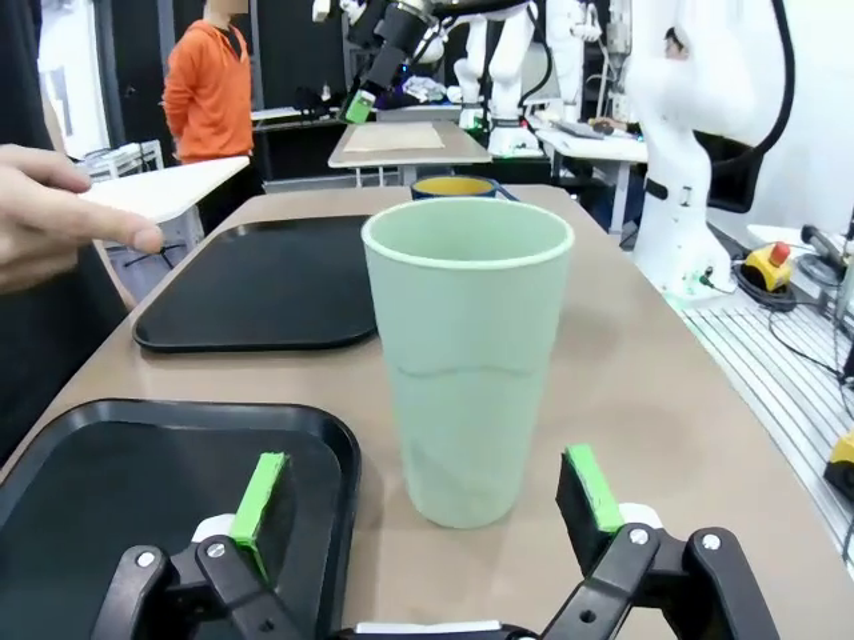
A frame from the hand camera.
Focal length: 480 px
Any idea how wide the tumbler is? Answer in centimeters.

7.2 cm

